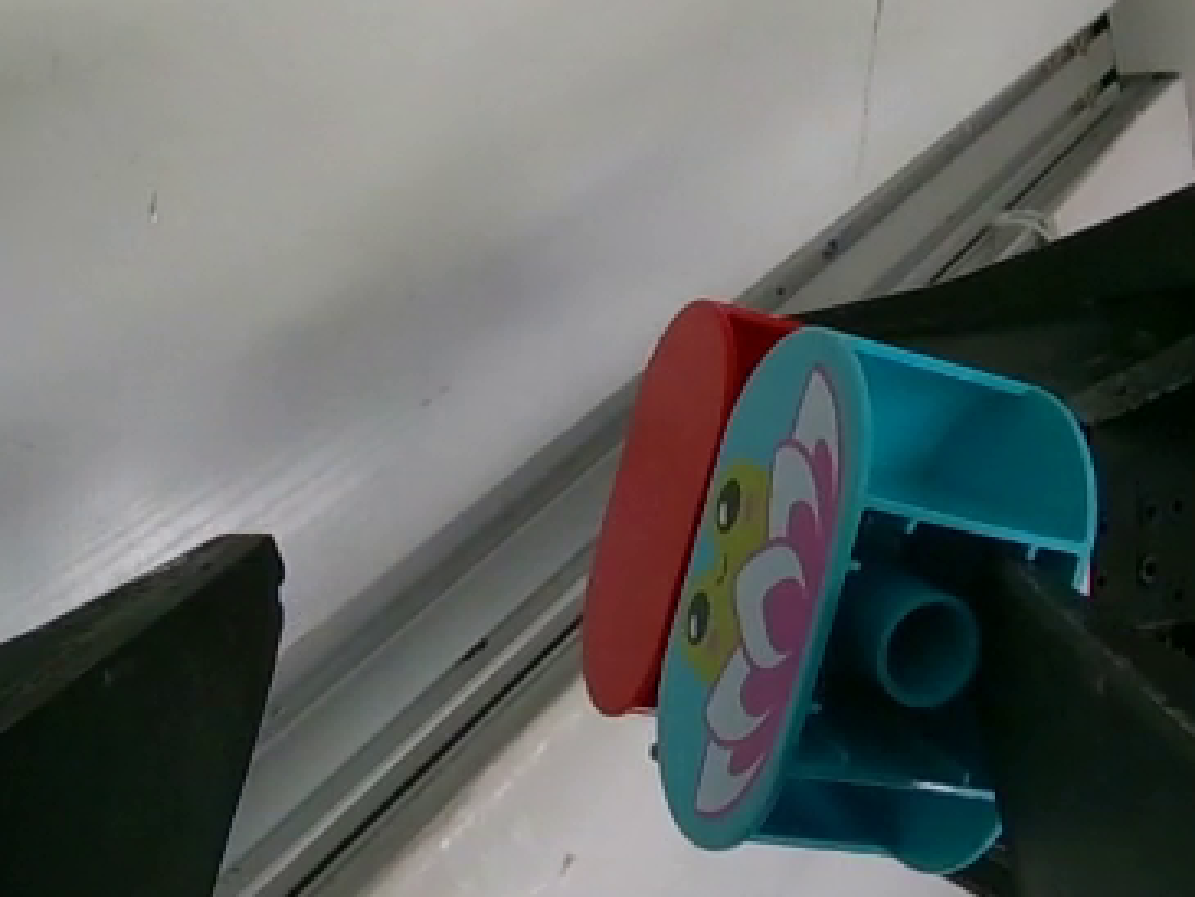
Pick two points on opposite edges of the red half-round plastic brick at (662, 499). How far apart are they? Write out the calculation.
True size ~ 6.4 cm
Edges: (588, 690), (737, 309)
Apparent size = sqrt((737 - 588)**2 + (690 - 309)**2) = 409 px
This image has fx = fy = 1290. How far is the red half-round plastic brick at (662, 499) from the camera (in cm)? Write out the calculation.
Depth = focal length * true size / apparent size = 1290 * 6.4 / 409 = 20.2 cm
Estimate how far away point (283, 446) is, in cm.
31.2
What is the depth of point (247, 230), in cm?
30.1
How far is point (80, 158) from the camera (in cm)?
27.0
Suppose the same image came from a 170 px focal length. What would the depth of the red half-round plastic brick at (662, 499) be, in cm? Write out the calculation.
Depth = focal length * true size / apparent size = 170 * 6.4 / 409 = 2.7 cm
